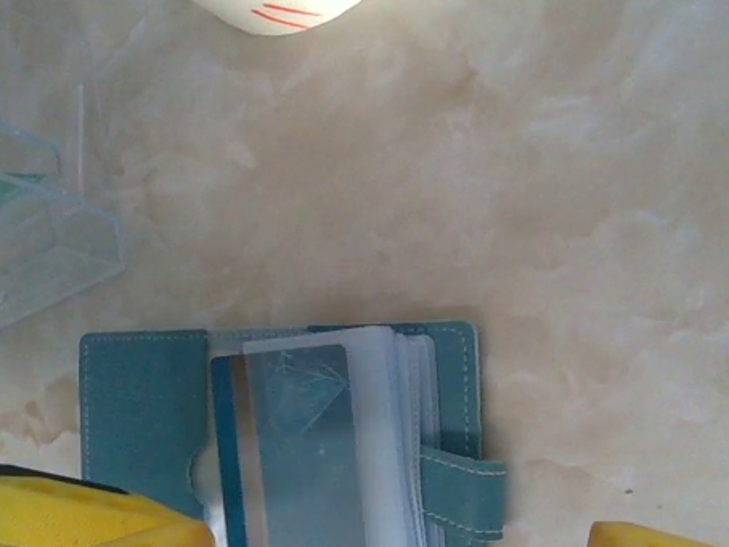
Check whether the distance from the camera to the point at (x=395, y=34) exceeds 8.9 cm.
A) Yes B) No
A
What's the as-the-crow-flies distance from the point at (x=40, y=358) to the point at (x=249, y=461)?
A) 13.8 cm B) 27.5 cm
A
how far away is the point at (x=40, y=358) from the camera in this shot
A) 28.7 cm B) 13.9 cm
A
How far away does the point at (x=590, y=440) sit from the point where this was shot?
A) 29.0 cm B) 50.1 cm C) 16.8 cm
C
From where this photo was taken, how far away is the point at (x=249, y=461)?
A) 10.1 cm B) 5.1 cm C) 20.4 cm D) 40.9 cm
C
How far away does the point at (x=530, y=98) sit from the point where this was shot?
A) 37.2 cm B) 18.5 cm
B
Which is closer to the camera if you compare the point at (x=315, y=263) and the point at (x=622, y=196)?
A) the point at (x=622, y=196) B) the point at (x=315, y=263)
A
